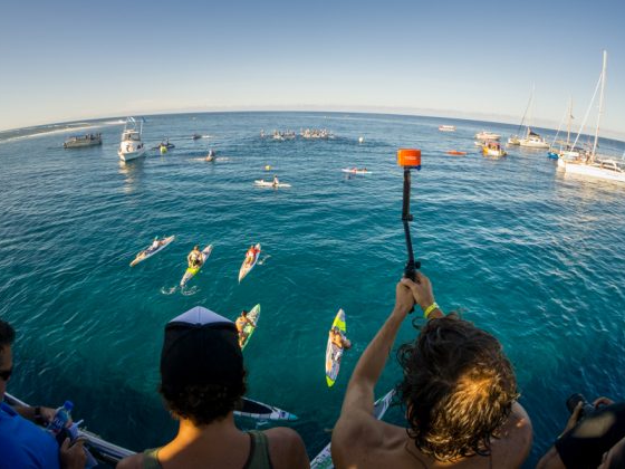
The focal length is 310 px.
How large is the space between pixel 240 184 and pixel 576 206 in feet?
156

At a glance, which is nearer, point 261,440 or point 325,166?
point 261,440

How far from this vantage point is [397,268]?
23076mm

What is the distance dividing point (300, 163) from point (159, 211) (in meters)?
32.2

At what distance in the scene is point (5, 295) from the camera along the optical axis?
71.1 ft

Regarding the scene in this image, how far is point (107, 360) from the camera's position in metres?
15.5

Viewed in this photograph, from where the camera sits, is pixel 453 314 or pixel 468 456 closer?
pixel 468 456

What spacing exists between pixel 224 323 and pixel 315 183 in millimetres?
45215

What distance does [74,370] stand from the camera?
49.1 ft

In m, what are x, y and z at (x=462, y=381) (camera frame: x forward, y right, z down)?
(1.94, 0.97, 0.95)

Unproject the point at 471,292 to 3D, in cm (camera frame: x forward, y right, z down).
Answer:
(2018, 1069, 385)

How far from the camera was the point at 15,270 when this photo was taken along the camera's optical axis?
24.9 m

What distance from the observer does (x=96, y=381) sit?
1428cm

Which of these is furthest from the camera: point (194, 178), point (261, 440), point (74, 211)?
point (194, 178)

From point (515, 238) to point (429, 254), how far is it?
10.2 metres

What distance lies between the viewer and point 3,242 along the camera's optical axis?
30118 millimetres

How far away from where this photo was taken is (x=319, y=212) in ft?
115

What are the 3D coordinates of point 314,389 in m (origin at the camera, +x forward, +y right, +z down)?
(13.49, 0.09, 6.77)

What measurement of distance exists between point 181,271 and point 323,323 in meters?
11.7

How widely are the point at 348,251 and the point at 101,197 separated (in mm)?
36806

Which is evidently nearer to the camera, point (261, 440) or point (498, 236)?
point (261, 440)

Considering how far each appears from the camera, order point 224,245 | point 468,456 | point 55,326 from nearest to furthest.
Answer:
point 468,456
point 55,326
point 224,245

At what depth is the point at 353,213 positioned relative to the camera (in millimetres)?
34794
